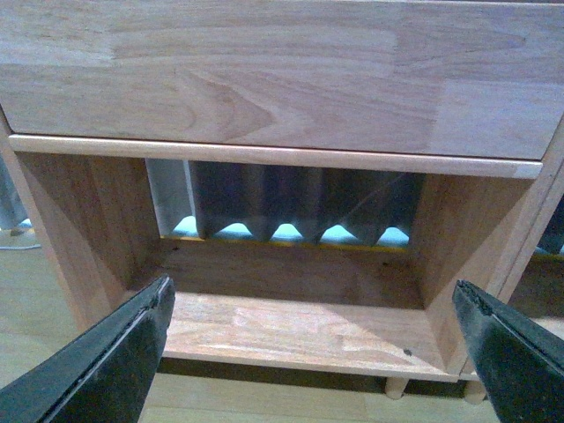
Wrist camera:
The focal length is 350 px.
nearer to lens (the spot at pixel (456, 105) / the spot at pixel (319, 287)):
the spot at pixel (456, 105)
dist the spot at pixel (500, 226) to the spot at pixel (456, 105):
16.5 cm
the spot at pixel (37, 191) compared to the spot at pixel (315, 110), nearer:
the spot at pixel (315, 110)
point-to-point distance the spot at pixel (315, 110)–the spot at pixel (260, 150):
6.6 cm
